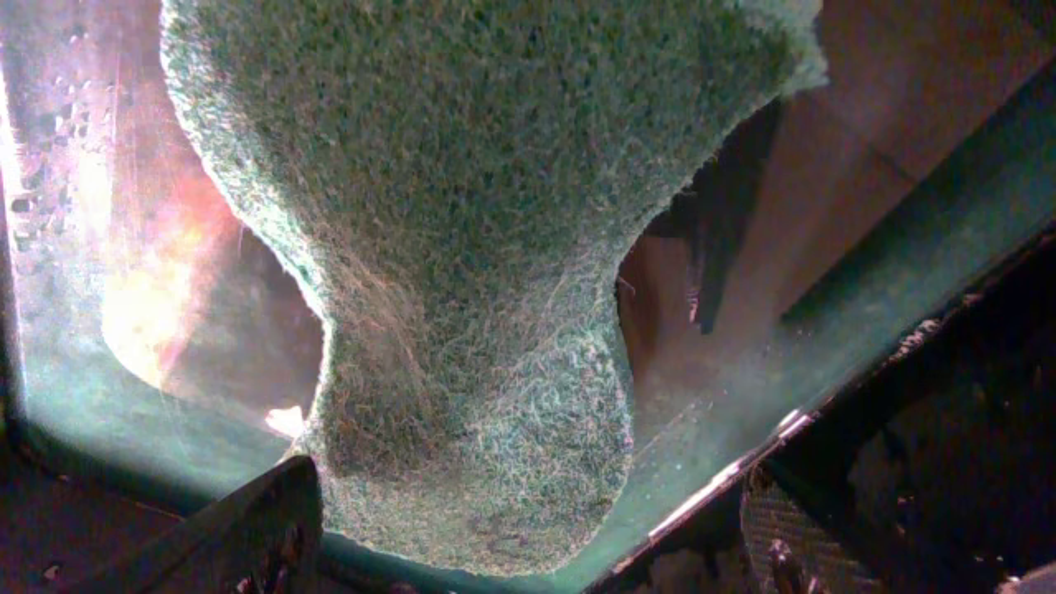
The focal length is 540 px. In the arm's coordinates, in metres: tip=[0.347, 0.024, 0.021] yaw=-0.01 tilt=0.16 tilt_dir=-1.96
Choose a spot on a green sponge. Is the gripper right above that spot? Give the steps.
Green sponge: at (479, 248)
Where the gripper would land: (526, 483)
Gap right in the image ~ -0.005 m
Gap up in the image ~ 0.050 m
Image right, in the arm's axes = (cos(yaw), sin(yaw)) = (cos(-0.01), sin(-0.01)) = (1.000, -0.010)
Image up, in the arm's axes = (-sin(yaw), cos(yaw)) = (0.010, 1.000)
Move = gap right * image right + gap up * image up = -0.005 * (1.000, -0.010) + 0.050 * (0.010, 1.000) = (-0.005, 0.050) m
Target = tip + move = (0.347, 0.024) + (-0.005, 0.050) = (0.342, 0.074) m
Length of the move = sqrt((-0.005)**2 + 0.050**2) = 0.050 m
Lined up (within 0.02 m)? 0.050 >= 0.02, so no
